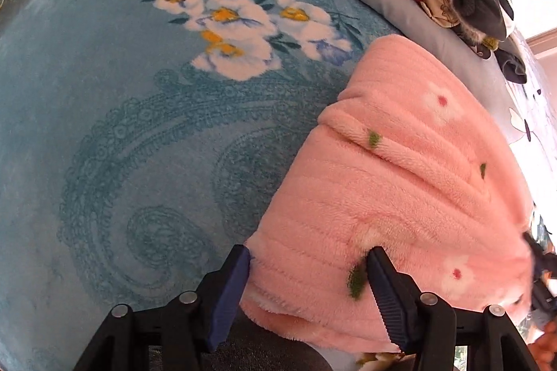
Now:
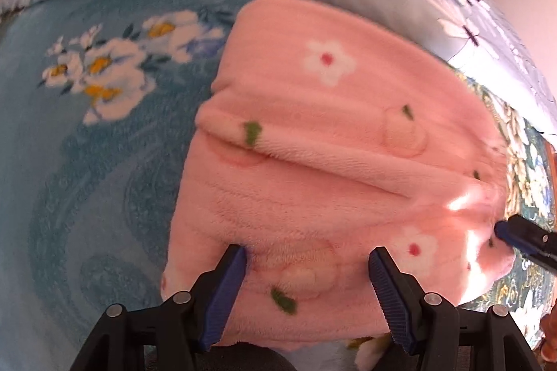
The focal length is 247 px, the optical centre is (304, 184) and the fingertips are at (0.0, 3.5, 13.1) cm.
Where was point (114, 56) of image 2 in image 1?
[242, 14]
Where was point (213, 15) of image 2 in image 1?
[344, 26]
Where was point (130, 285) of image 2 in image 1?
[192, 249]
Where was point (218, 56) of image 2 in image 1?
[345, 68]
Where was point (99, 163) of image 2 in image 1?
[198, 114]
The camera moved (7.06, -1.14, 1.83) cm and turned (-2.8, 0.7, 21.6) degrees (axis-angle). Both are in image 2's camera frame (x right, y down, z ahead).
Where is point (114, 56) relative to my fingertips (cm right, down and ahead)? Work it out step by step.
Same point in image 1: (242, 14)
Lens distortion: too large to triangulate
Depth by eye ~ 16.8 cm
Right of the camera ~ -19.3 cm
Down from the camera ~ -12.9 cm
Offset = (right, down, depth) - fingertips = (-19.3, -12.9, 16.8) - (0.0, 3.5, 13.1) = (-19.3, -16.4, 3.7) cm
Would closing now pinch that exact spot? no
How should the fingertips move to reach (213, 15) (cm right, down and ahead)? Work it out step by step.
Same point in image 1: (344, 26)
Lens distortion: too large to triangulate
Depth by eye ~ 21.0 cm
Right of the camera ~ -9.9 cm
Down from the camera ~ -18.4 cm
Offset = (right, down, depth) - fingertips = (-9.9, -18.4, 21.0) - (0.0, 3.5, 13.1) = (-9.9, -21.9, 7.9) cm
Would closing now pinch that exact spot? no
